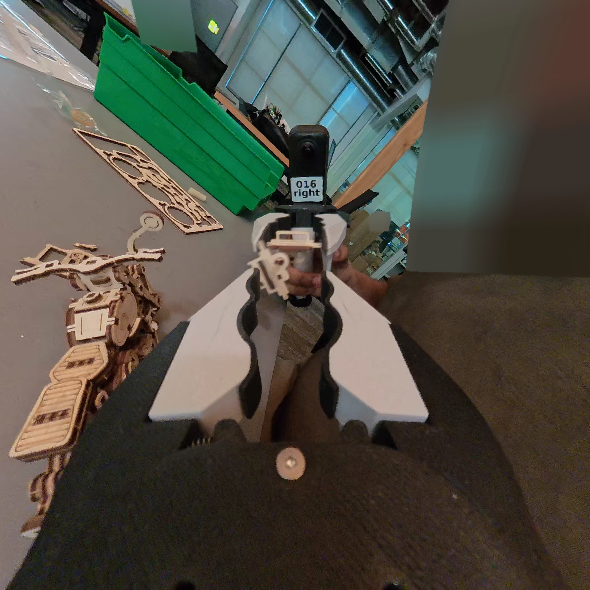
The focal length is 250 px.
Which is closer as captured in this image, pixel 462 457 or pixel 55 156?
pixel 462 457

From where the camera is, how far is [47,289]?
143 millimetres

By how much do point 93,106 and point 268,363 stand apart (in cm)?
44.2

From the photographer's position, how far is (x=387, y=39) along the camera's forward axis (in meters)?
3.86

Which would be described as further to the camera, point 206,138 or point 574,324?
point 206,138

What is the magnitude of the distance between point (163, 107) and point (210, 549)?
19.37 inches

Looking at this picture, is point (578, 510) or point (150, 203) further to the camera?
point (150, 203)

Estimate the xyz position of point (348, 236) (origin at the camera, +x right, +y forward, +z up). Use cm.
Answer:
(94.2, 439.8, 103.5)

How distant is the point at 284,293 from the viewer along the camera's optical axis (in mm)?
176

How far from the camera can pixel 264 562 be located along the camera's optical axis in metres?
0.04

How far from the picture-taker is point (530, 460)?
14.0 centimetres

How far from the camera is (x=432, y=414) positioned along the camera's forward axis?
6.3 centimetres

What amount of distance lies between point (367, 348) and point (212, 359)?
5.1 centimetres

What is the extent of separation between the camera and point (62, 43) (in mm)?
444

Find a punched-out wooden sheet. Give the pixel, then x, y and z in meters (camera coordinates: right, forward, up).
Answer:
[147, 178], at (-0.184, 0.307, 0.144)

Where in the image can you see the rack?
[293, 240]

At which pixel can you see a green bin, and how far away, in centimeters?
(185, 127), 37.7 centimeters

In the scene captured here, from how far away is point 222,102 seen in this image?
1362 millimetres

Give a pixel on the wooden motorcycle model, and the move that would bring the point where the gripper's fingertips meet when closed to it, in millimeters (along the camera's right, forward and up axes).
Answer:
(96, 306), offset (-89, -42, -20)

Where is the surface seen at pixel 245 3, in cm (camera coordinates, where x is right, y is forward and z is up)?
(-93.5, 466.3, 549.6)
